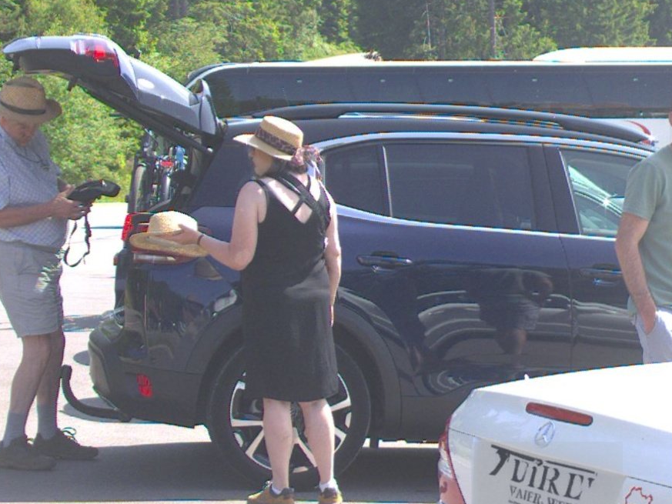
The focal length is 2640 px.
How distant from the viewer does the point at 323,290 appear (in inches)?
416

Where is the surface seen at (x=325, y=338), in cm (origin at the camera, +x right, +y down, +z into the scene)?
(-4, 35, 1057)

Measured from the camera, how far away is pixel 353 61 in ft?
178

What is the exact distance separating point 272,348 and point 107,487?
4.77 feet

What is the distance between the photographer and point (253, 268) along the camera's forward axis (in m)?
10.5

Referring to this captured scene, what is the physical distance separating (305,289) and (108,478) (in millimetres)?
1754

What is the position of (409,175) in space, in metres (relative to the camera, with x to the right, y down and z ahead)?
(0.32, -0.33, 11.53)

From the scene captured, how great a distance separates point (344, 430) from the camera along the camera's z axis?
1066cm

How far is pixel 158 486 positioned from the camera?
452 inches

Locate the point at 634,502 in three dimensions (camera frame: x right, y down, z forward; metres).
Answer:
(0.65, 0.54, 5.68)

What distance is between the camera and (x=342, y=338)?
34.8 feet

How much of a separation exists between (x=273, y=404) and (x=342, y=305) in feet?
1.57

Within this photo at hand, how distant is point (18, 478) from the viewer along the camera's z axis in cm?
1187

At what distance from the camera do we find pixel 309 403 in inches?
416

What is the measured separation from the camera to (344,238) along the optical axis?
10.6 m
